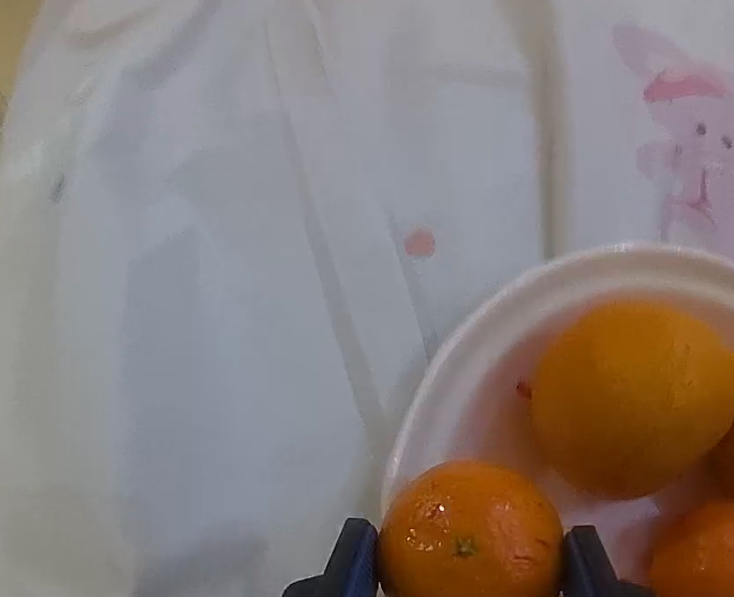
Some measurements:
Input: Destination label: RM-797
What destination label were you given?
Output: The destination label is RM-797.
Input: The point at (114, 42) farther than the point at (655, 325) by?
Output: 10.3 cm
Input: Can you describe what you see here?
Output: A gripper is at an orange fruit on a white plate with other orange fruits, set on a pale cloth with a pink cartoon animal print.
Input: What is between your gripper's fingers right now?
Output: An orange citrus fruit
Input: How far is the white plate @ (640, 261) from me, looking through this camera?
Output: 16.7 cm
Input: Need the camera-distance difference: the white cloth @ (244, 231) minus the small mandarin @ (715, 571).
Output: 7.3 cm
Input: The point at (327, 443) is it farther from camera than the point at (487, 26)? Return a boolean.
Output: false
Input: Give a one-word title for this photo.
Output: Fruit
